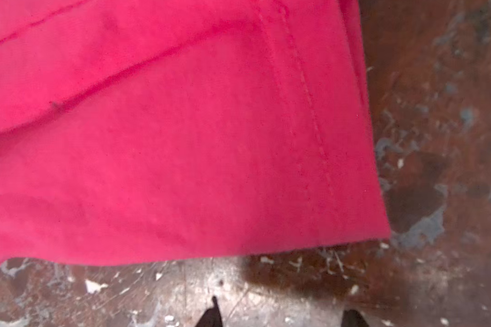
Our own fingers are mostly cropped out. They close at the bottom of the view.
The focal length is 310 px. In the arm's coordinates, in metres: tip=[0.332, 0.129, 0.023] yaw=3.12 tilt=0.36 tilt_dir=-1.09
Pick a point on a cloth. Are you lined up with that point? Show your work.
Cloth: pixel (107, 69)
Where the gripper would land: (281, 294)
Gap right in the picture ~ -0.052 m
Gap up in the picture ~ 0.072 m
Picture right, in the arm's axes = (cos(yaw), sin(yaw)) = (cos(3.12), sin(3.12)) = (-1.000, 0.022)
Picture up, in the arm's axes = (-sin(yaw), cos(yaw)) = (-0.022, -1.000)
Move = gap right * picture right + gap up * picture up = -0.052 * (-1.000, 0.022) + 0.072 * (-0.022, -1.000) = (0.050, -0.073) m
Goal = tip + move = (0.332, 0.129) + (0.050, -0.073) = (0.382, 0.056) m
Distance to move = sqrt(0.050**2 + (-0.073)**2) = 0.088 m
Lined up (within 0.02 m)? 0.088 >= 0.02, so no
